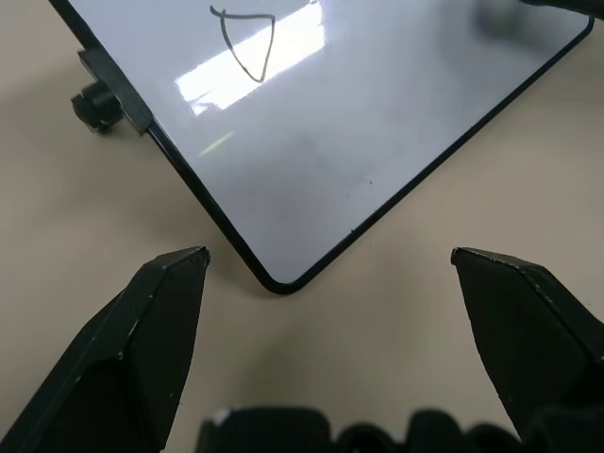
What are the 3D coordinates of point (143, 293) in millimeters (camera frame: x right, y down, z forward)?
(-29, 12, 69)

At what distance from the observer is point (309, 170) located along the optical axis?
16.0 cm

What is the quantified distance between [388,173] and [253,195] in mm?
67

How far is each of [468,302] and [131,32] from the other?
0.462 feet

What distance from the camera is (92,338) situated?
61 millimetres

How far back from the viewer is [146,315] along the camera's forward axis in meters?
0.065

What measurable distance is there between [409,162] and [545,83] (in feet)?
0.372

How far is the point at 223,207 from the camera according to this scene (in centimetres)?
14.5

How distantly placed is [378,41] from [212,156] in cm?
9.7

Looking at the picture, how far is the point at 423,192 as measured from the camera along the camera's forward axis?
19.0 cm

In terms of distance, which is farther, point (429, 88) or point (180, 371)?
point (429, 88)

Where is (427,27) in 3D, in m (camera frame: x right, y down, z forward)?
(0.063, -0.100, 0.184)

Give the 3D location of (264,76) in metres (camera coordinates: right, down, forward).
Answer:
(-0.015, -0.062, 0.151)

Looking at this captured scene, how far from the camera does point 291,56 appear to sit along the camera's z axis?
15.6 cm

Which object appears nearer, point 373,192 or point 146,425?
point 146,425

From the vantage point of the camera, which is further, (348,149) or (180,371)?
(348,149)

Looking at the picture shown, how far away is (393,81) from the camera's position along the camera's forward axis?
0.582ft

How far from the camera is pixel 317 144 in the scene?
0.162 metres

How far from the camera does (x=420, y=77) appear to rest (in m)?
0.184

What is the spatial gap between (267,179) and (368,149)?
5.2cm
